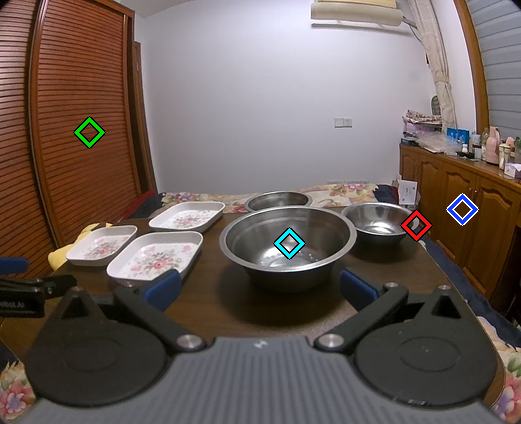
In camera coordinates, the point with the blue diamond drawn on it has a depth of 1.133 m.
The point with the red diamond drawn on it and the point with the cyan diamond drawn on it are 0.208 m apart.
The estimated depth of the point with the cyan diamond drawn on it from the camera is 0.379 m.
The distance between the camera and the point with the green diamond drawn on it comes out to 0.940 m.
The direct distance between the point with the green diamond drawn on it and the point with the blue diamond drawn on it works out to 2.186 m.
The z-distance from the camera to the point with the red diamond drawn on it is 0.320 m.
